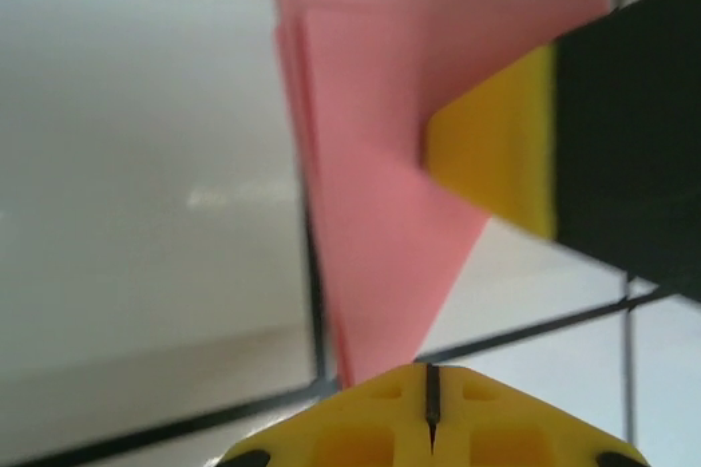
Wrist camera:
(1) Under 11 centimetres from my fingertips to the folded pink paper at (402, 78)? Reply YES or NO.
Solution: YES
